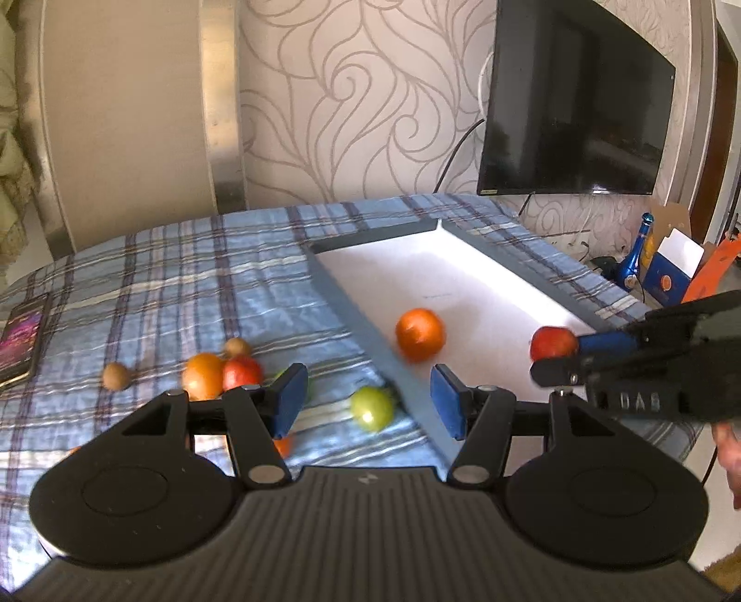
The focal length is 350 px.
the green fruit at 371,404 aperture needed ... 0.027 m
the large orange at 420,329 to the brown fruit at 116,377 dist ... 0.244 m
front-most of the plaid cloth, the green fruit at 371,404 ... the green fruit
